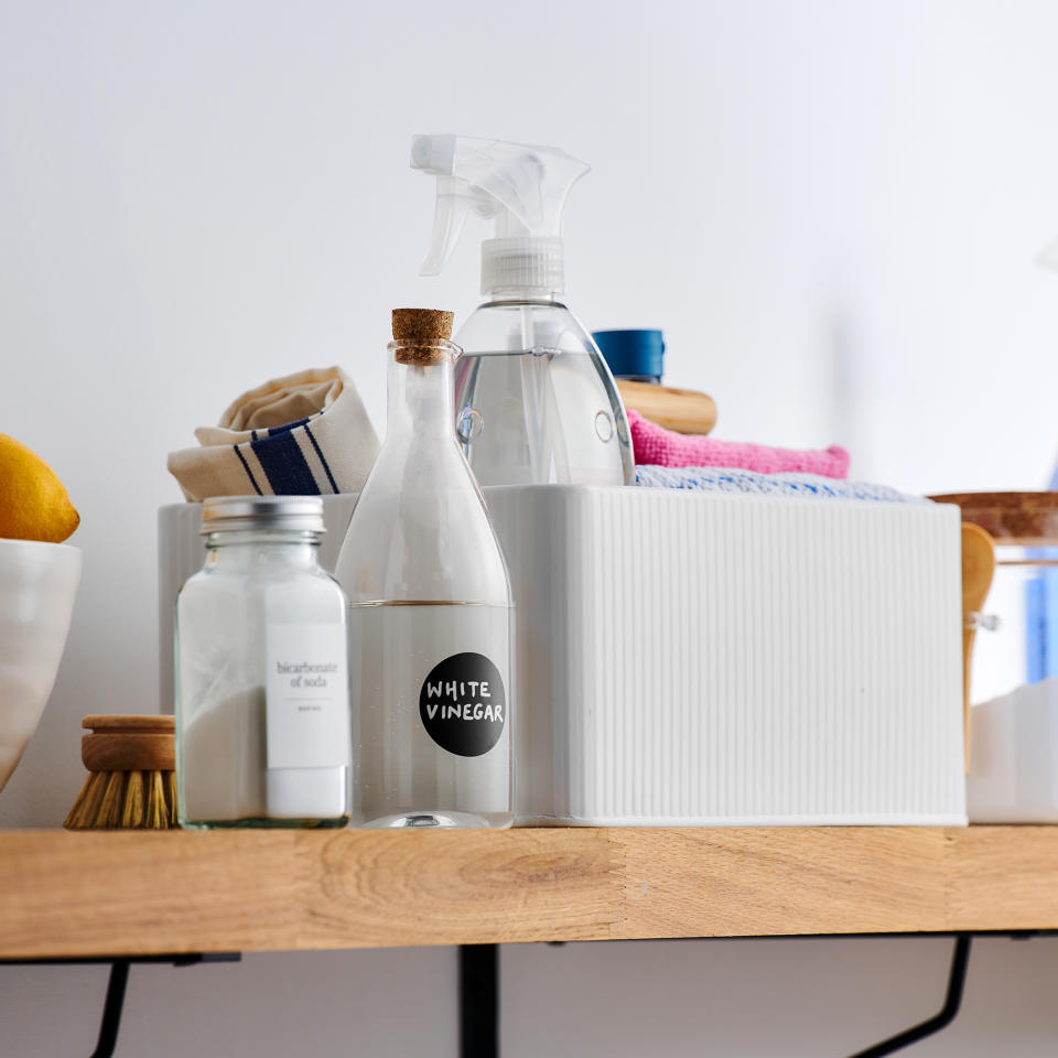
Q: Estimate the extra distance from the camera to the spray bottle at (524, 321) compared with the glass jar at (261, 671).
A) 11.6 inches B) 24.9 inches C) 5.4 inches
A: C)
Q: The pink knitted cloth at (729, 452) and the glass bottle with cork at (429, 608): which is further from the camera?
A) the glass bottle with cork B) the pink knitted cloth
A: B)
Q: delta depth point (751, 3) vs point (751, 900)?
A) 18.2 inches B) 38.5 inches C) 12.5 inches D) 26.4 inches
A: A)
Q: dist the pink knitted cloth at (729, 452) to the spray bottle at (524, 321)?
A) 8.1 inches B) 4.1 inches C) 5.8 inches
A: C)
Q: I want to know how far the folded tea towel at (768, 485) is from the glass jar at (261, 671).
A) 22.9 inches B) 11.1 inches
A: B)
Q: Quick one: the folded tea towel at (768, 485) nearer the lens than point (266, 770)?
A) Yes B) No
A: B)
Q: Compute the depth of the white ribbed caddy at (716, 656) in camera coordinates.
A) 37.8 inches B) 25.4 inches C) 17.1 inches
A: A)
